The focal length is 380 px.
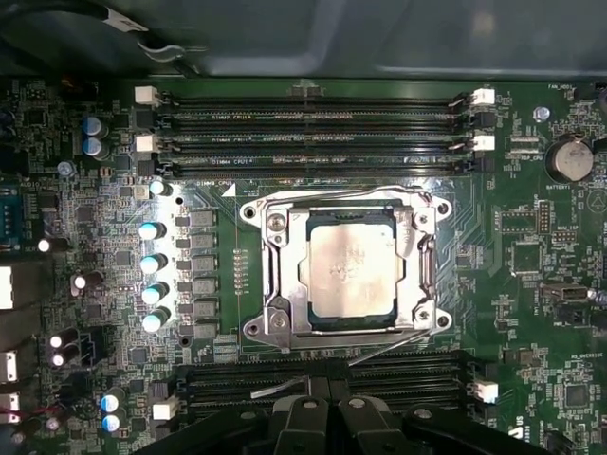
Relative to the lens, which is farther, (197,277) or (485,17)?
(197,277)

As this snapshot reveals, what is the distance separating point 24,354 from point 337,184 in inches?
6.29

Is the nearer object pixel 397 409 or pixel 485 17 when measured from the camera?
pixel 485 17

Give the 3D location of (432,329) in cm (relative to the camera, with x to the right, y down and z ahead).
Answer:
(6.4, 4.8, 18.5)

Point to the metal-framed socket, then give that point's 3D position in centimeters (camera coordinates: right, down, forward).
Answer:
(422, 275), at (5.8, 2.1, 18.2)

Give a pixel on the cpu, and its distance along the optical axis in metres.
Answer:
(350,268), 0.175 metres

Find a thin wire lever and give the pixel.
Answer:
[285,385]

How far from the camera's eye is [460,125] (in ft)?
0.58

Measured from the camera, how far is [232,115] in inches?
6.87

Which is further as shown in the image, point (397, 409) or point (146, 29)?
point (397, 409)

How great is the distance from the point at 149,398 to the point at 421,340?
0.431ft

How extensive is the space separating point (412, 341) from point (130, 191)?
154mm

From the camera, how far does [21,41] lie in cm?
13.1

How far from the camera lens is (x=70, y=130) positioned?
17.0cm

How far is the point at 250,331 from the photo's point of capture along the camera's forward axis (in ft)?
0.60

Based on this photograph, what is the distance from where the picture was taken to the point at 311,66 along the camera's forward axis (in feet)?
0.56

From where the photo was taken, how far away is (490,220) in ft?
0.62

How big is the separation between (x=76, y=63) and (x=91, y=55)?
11 millimetres

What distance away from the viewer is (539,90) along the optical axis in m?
0.19

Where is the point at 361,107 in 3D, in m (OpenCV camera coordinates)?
(0.028, -0.060, 0.179)
